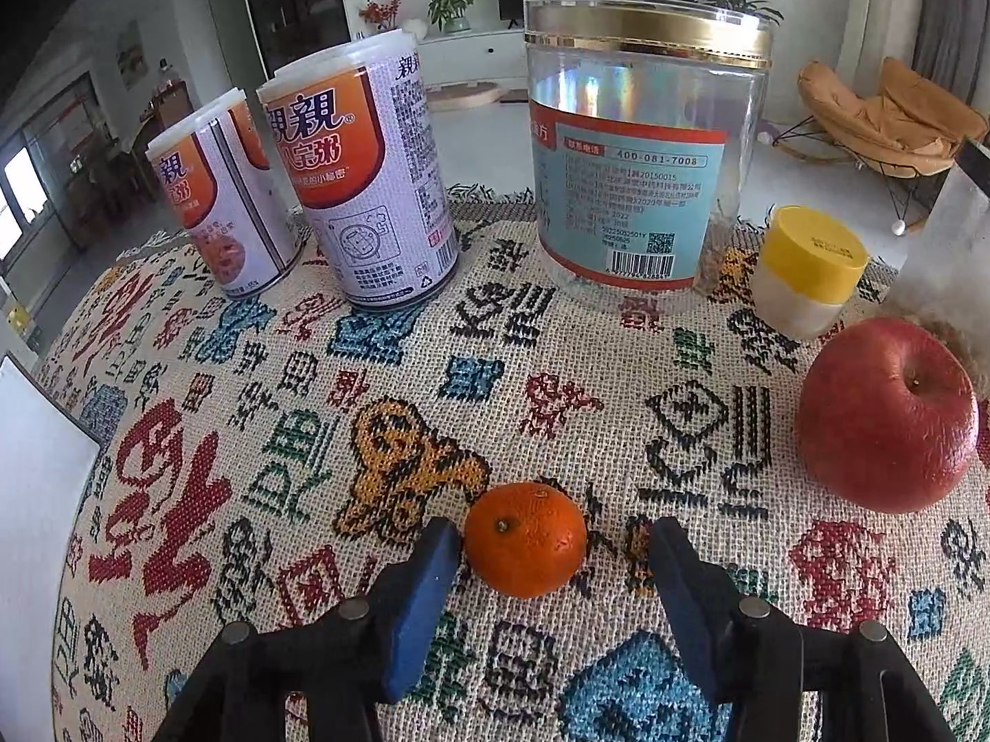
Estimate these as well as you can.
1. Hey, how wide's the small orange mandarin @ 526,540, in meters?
0.034 meters
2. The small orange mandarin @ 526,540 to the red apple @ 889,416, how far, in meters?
0.109 meters
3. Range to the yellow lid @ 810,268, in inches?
5.4 inches
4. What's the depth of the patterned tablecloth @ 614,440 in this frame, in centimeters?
14.5 centimeters
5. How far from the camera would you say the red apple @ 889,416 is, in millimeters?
93 millimeters
